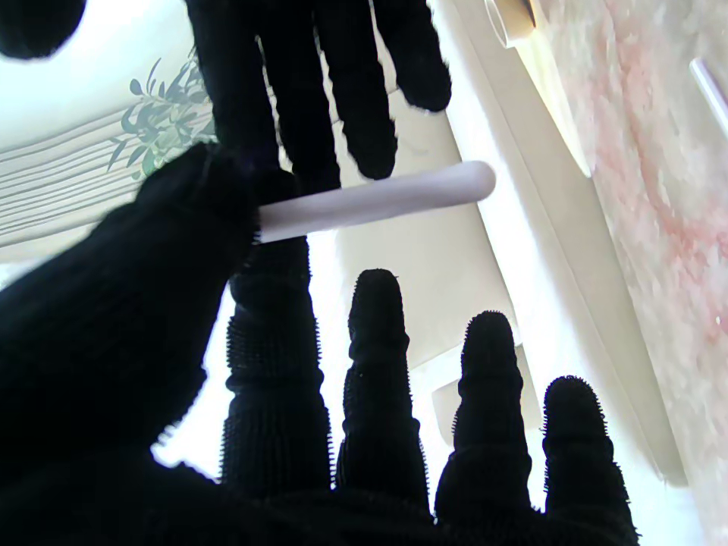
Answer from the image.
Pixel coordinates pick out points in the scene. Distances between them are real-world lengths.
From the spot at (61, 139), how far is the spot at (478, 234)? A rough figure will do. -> They're about 78 centimeters apart.
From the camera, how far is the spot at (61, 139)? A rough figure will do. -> 78 centimeters.
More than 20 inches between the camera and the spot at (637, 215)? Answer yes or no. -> No
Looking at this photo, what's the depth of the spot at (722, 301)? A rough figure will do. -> Somewhere near 30 centimeters.
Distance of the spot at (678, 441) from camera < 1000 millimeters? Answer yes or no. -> Yes
